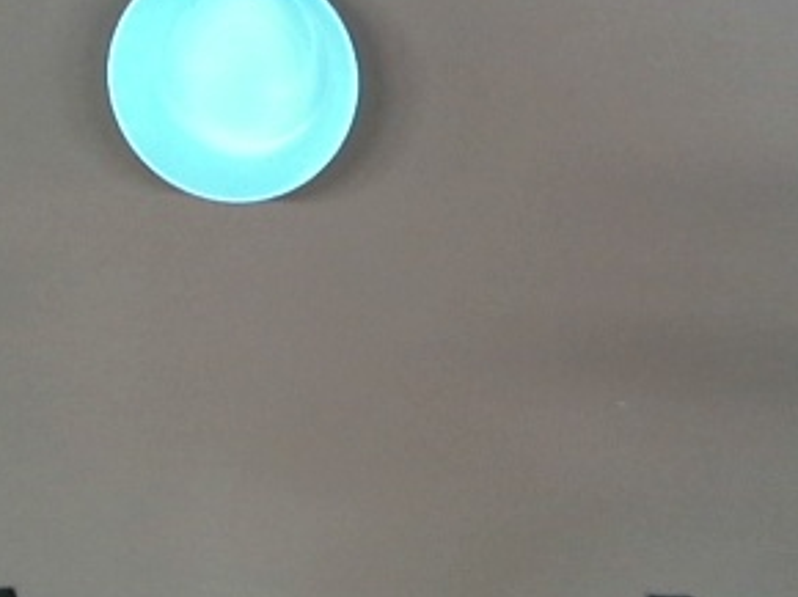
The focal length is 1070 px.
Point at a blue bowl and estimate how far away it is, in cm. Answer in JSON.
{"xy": [232, 78], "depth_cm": 55.2}
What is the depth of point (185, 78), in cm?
55.1
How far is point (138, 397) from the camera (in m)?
0.606
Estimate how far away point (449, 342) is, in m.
0.600
